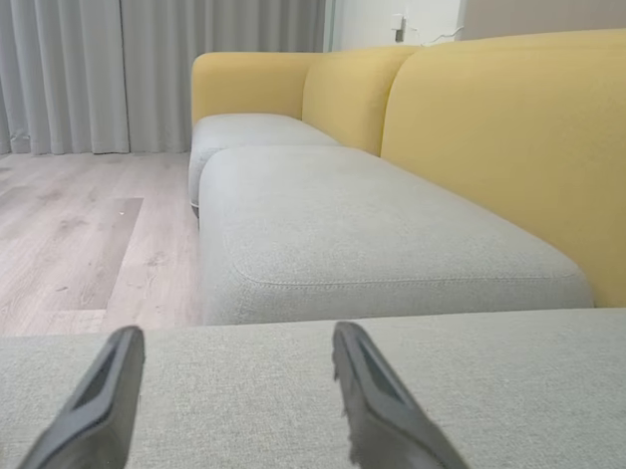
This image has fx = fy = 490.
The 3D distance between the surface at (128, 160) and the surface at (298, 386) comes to 3.31 metres.
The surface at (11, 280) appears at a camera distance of 1.36 metres.
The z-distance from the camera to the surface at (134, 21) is 3.44 metres.
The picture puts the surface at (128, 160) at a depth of 3.34 metres.
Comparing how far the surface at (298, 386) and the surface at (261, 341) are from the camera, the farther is the surface at (261, 341).
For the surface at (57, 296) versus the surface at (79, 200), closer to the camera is the surface at (57, 296).
